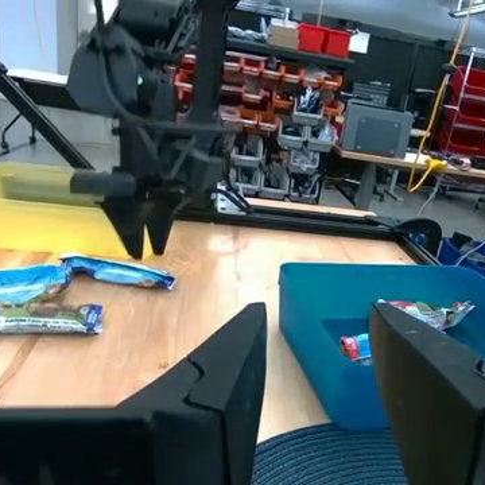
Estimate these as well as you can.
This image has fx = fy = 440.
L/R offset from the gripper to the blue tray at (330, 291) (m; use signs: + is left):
-0.05
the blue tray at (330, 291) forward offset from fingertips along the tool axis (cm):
36
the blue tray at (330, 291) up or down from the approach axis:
down
